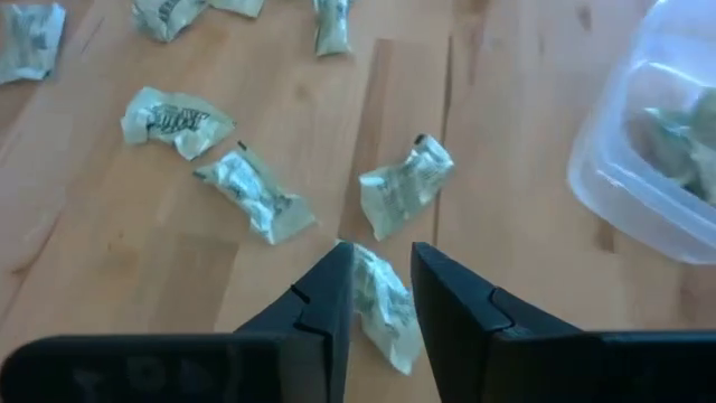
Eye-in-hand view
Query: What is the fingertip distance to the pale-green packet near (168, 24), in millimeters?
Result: roughly 198 millimetres
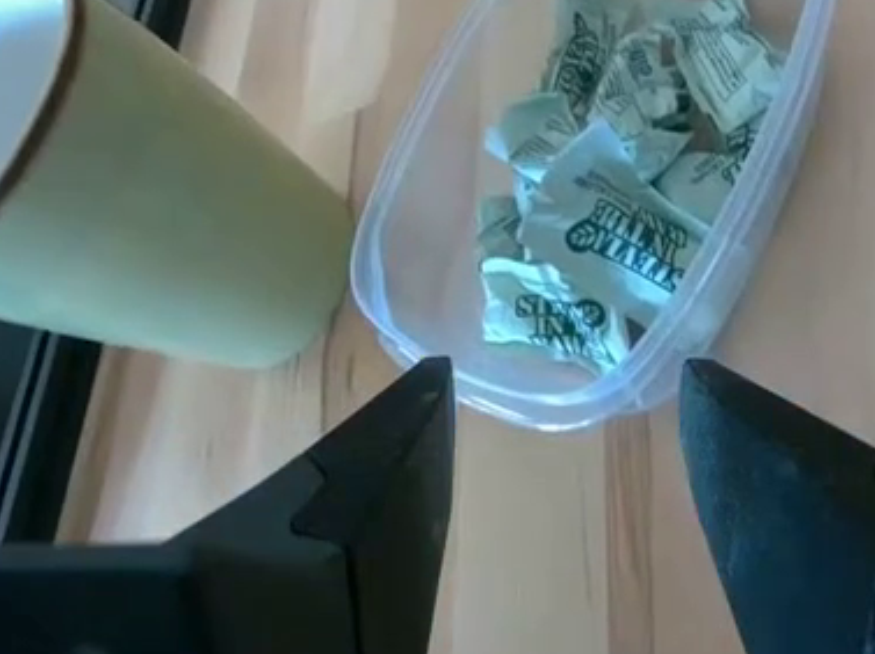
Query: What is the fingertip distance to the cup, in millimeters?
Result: roughly 132 millimetres
